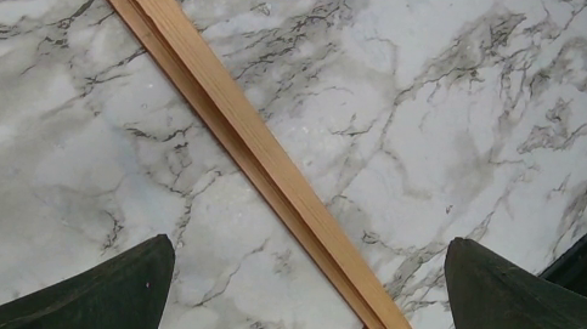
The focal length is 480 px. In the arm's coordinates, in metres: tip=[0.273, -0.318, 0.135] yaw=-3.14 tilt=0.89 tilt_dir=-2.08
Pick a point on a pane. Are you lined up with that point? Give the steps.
Pane: pixel (75, 156)
Where the gripper would land if lowered vertically: (203, 203)
Offset right in the image ≈ -0.058 m
Offset up in the image ≈ 0.027 m
Image right, in the arm's axes = (cos(yaw), sin(yaw)) = (cos(-3.14), sin(-3.14)) = (-1.000, -0.002)
Image up, in the arm's axes = (-sin(yaw), cos(yaw)) = (0.002, -1.000)
Move = offset right · image right + offset up · image up = -0.058 · (-1.000, -0.002) + 0.027 · (0.002, -1.000) = (0.058, -0.027) m
Target = tip + move = (0.273, -0.318) + (0.058, -0.027) = (0.331, -0.345) m
Distance to move = √(0.058² + (-0.027)²) = 0.064 m
Lined up (within 0.02 m)? 0.064 ≥ 0.02, so no
